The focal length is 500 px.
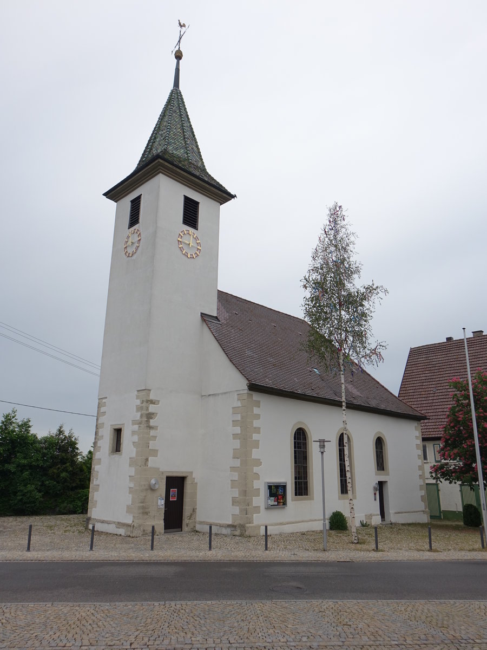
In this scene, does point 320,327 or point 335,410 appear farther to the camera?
point 335,410

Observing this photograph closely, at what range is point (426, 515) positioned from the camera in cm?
2527

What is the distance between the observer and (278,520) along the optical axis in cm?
1745

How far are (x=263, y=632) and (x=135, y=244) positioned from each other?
16.2 metres

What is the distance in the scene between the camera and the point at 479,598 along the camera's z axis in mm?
8586

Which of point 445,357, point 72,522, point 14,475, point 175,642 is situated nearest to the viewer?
point 175,642

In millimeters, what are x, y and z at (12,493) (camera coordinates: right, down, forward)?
(-12320, 8969, 26609)

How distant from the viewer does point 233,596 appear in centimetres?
846

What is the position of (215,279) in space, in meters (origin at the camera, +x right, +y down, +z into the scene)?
(-1.19, -1.93, 21.28)

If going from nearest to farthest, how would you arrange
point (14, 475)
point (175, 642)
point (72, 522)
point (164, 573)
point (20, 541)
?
point (175, 642)
point (164, 573)
point (20, 541)
point (72, 522)
point (14, 475)

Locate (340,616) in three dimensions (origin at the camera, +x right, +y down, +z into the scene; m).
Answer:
(1.42, 4.25, 7.28)

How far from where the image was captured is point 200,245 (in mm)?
20828

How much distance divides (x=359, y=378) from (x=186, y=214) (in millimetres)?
13027

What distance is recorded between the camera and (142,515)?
16312 mm

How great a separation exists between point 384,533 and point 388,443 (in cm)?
622

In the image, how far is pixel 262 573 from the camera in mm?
10531

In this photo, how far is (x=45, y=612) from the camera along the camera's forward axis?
7391 mm

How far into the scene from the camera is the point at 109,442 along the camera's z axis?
18.5m

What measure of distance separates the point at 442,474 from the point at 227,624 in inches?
727

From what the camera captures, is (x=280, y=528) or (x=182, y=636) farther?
(x=280, y=528)

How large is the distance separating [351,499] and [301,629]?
9490mm

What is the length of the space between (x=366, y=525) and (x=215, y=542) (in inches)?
339

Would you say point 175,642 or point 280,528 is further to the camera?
point 280,528
